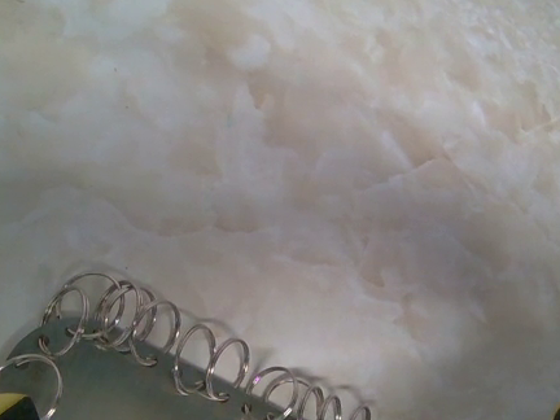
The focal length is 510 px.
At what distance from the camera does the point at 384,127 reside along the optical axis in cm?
27.7

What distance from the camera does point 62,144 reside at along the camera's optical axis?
0.19 metres

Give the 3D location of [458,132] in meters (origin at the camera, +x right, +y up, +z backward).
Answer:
(0.107, 0.046, -0.307)

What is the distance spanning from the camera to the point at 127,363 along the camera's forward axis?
0.17m

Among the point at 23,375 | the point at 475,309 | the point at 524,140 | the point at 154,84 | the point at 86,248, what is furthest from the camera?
the point at 524,140

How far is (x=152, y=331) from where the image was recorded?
18.3 centimetres

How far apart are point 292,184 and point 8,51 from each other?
0.408ft

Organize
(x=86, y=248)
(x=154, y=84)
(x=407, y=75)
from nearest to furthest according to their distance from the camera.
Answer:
1. (x=86, y=248)
2. (x=154, y=84)
3. (x=407, y=75)

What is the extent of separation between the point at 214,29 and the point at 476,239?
0.584ft

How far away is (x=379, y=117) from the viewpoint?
0.28 metres

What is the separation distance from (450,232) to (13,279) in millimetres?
211

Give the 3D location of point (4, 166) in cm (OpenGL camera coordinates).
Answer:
(-9.6, 1.5, -17.9)

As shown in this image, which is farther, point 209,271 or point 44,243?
point 209,271

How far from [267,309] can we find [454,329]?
10.5cm

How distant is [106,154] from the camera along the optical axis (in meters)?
0.20

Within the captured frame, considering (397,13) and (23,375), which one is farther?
(397,13)

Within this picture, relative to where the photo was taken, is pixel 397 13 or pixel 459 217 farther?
pixel 397 13

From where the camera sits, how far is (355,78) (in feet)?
0.92

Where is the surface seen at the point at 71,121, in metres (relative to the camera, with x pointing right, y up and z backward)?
(-0.079, 0.033, -0.196)

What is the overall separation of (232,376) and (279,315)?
3.2 cm

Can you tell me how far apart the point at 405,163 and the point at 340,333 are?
105 mm

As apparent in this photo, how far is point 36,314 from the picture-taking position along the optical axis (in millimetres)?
168

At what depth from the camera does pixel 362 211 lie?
250mm
